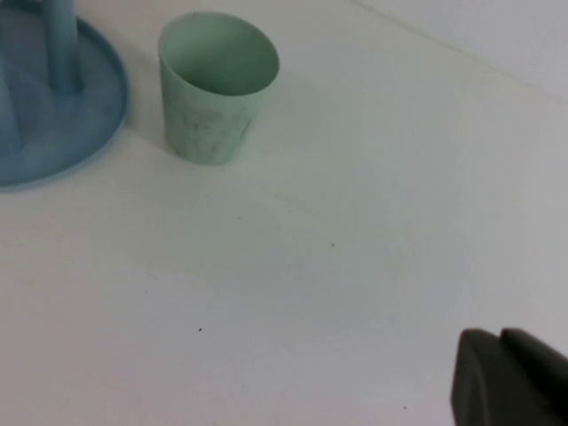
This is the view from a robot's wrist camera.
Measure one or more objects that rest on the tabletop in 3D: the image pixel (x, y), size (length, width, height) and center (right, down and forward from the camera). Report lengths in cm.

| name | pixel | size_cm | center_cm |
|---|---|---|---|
| green cup | [216, 69] | [7.8, 7.4, 8.5] | [-5.2, -7.9, 38.1] |

